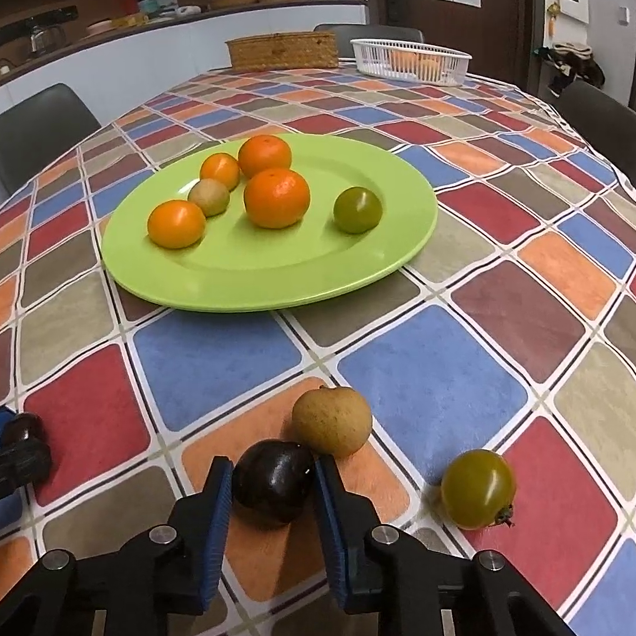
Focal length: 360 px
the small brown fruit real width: 2.8 cm.
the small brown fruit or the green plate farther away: The green plate.
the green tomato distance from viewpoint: 9.8 cm.
